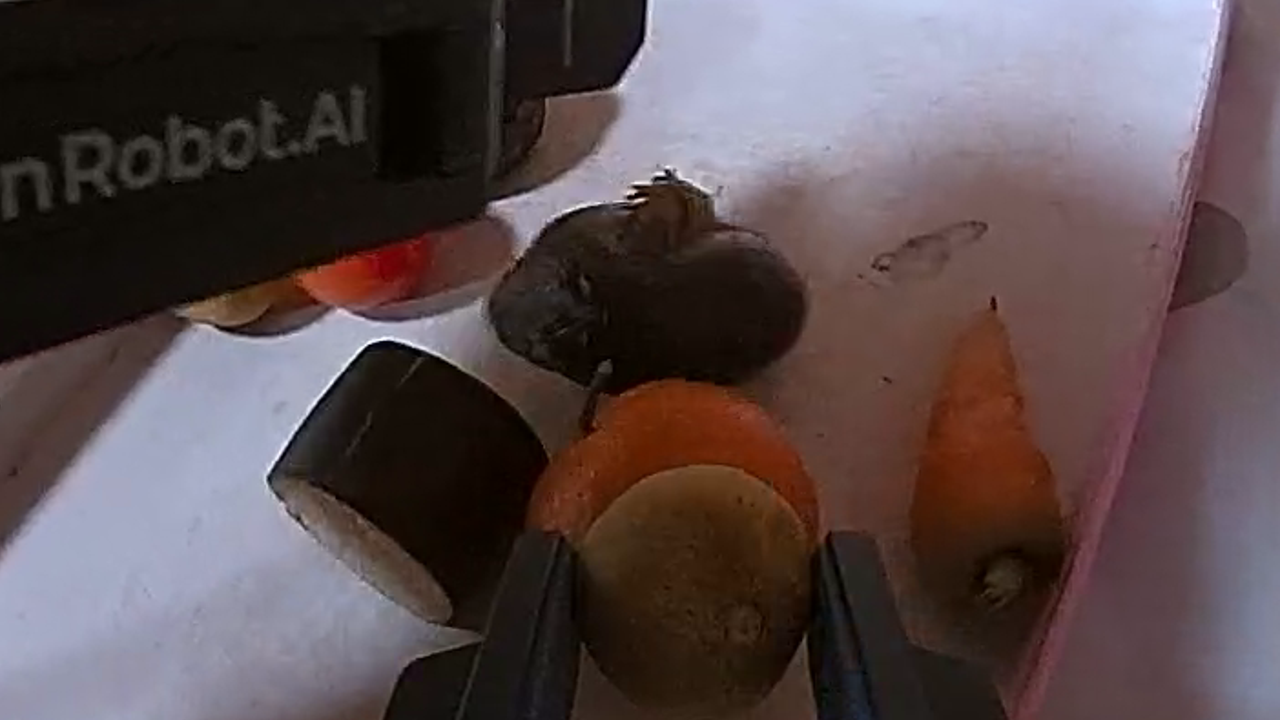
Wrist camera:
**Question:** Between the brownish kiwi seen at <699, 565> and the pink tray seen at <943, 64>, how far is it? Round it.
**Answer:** 0.16 metres

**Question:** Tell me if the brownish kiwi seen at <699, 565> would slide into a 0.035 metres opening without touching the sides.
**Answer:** Yes

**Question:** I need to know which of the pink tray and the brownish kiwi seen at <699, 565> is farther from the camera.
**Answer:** The pink tray

